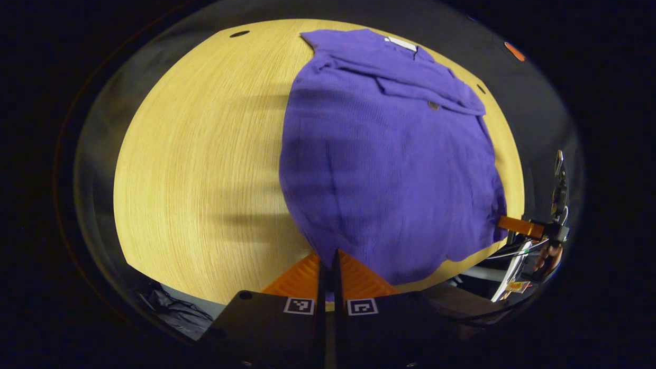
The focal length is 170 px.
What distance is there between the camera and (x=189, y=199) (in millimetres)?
155

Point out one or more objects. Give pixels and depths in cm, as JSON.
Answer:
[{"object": "purple garment", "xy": [393, 166], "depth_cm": 19.3}, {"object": "wooden table", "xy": [202, 150], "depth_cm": 16.4}]

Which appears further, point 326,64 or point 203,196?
point 326,64

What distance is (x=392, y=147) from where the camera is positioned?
0.646 feet

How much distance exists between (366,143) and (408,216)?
0.114m

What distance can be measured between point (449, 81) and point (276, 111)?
398mm

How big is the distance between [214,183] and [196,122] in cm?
10.7

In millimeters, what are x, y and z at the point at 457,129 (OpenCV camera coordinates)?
(235, -115, 226)

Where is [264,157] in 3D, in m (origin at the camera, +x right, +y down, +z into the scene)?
(-0.071, -0.035, 0.178)

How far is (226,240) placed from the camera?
6.27 inches

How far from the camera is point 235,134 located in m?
0.174

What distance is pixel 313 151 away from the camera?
0.184 meters

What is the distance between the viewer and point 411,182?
0.195 metres

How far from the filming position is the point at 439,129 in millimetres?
217

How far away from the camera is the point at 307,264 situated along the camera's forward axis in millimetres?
120

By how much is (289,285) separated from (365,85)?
0.910 ft
